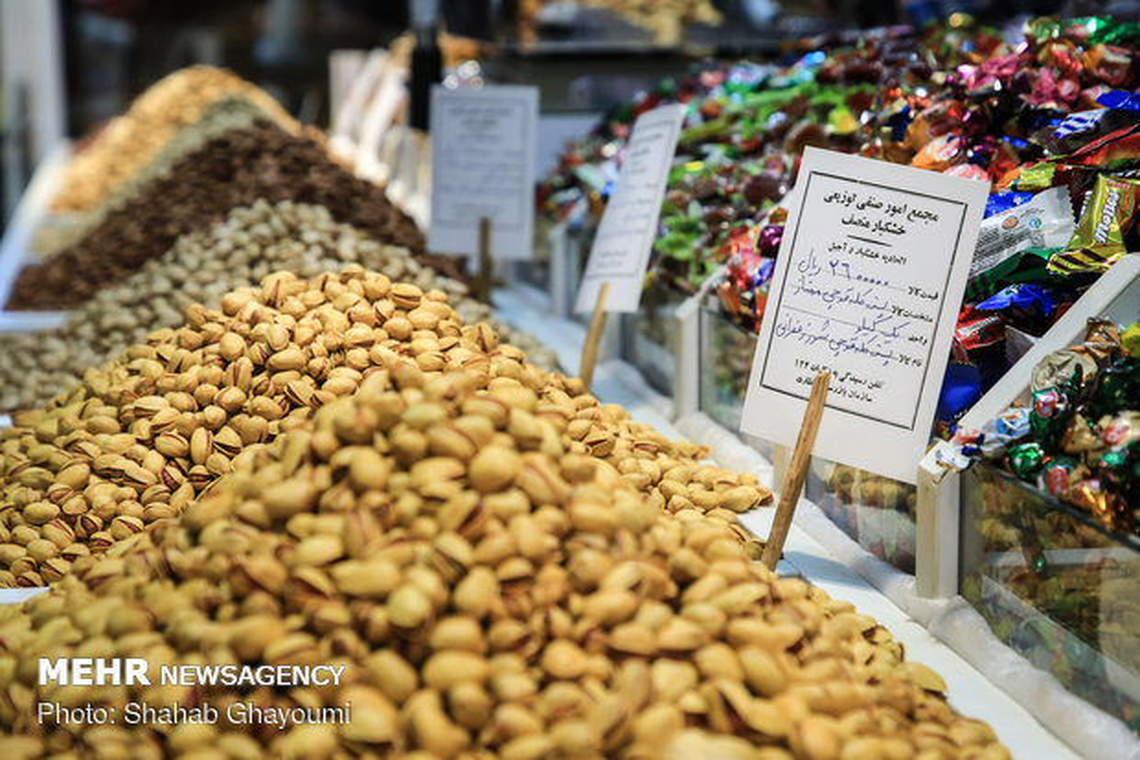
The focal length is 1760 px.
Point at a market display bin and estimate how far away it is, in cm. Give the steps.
Position in the image: (1054, 587)
Edge pixels: (968, 470), (1139, 729)
Apparent span = sqrt((1139 - 968)**2 + (729 - 470)**2) = 310 px
Physical span ~ 15.0 cm
Distance from the camera = focal length * physical span / apparent span = 1760 * 15.0 / 310 = 85.2 cm
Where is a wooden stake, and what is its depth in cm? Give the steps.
Position in the image: (797, 470)
Edge pixels: (769, 567), (826, 372)
Apparent span = sqrt((826 - 769)**2 + (567 - 372)**2) = 203 px
Physical span ~ 10.9 cm
Distance from the camera = focal length * physical span / apparent span = 1760 * 10.9 / 203 = 94.5 cm
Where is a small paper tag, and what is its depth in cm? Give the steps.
Position in the image: (863, 308)
Edge pixels: (833, 459), (892, 164)
Apparent span = sqrt((892 - 833)**2 + (459 - 164)**2) = 301 px
Physical span ~ 15.9 cm
Distance from the camera = focal length * physical span / apparent span = 1760 * 15.9 / 301 = 93.0 cm
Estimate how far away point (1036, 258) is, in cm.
95.6
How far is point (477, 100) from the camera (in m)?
1.383
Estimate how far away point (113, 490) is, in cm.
96.6
